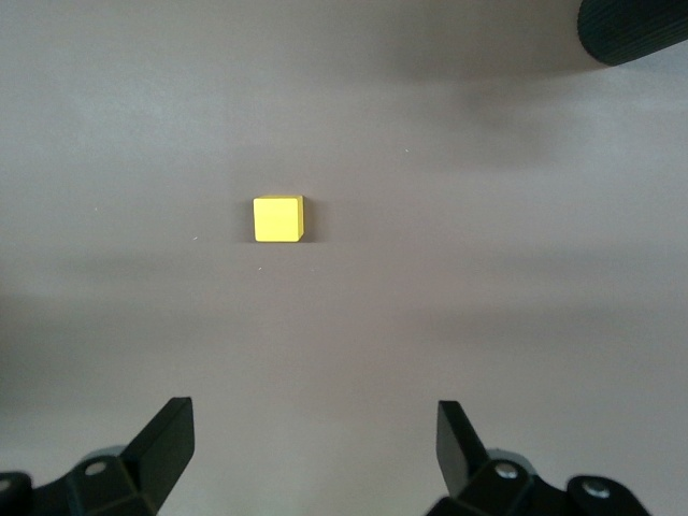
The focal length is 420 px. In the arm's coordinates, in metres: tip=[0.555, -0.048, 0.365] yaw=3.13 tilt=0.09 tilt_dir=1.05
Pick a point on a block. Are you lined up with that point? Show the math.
Block: pixel (277, 214)
Going straight down, the gripper lands at: (347, 251)
Error right in the picture ≈ -0.076 m
Error up in the picture ≈ 0.051 m
Picture right, in the arm's axes = (cos(yaw), sin(yaw)) = (cos(3.13), sin(3.13)) = (-1.000, 0.012)
Picture up, in the arm's axes = (-sin(yaw), cos(yaw)) = (-0.012, -1.000)
Move = error right * picture right + error up * picture up = -0.076 * (-1.000, 0.012) + 0.051 * (-0.012, -1.000) = (0.075, -0.052) m
Goal = tip + move = (0.555, -0.048) + (0.075, -0.052) = (0.630, -0.100) m
Length of the move = sqrt(0.075^2 + (-0.052)^2) = 0.091 m
Lined up (within 0.02 m)? 0.091 >= 0.02, so no
